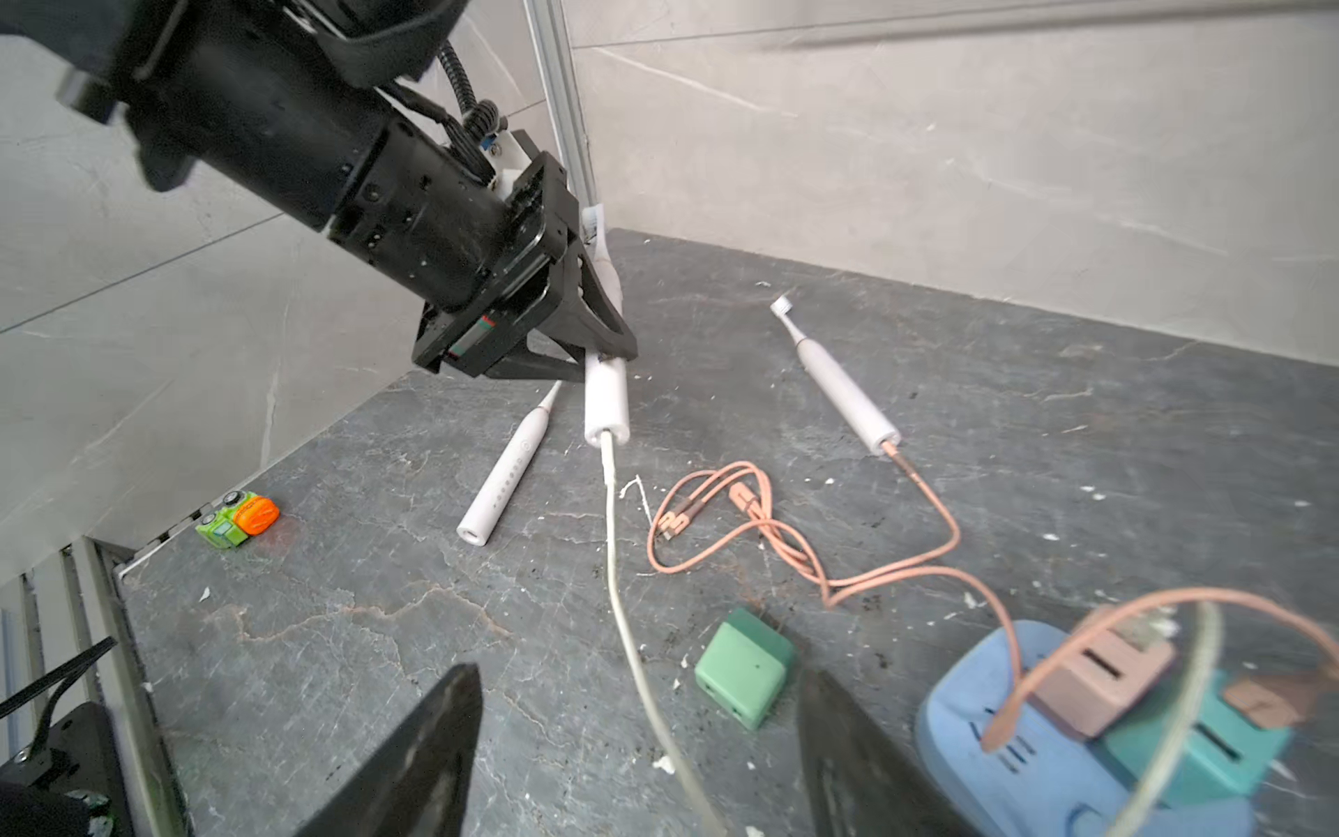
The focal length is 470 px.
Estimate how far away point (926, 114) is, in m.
0.447
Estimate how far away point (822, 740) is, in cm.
8.8
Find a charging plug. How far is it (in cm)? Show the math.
Position in the image: (1104, 678)
Edge pixels: (1054, 722), (1161, 629)
Apparent size = √((1161 − 1054)² + (722 − 629)²) = 142 px
Actual size ≈ 5.7 cm
Depth = focal length × actual size / apparent size = 470 × 5.7 / 142 = 18.9 cm
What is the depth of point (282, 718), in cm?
30.5
